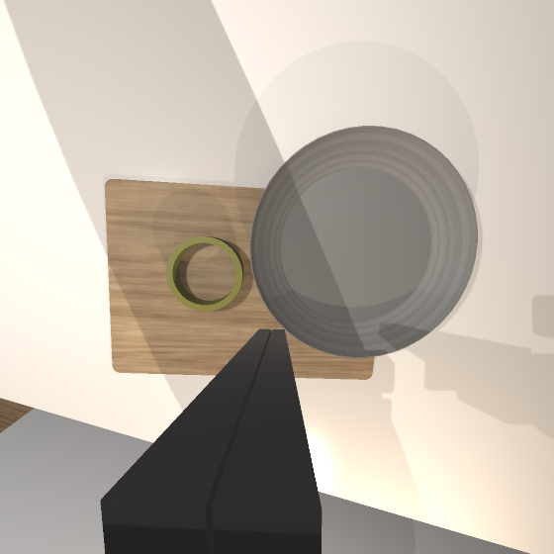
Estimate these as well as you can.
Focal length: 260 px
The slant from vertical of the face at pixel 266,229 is 53°.
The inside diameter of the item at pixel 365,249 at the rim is 271mm.
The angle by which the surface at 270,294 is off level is 42°.
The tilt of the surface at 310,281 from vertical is 90°.
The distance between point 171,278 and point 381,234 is 269mm.
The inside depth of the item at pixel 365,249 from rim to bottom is 30mm.
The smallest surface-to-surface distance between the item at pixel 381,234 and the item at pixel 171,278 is 15mm.
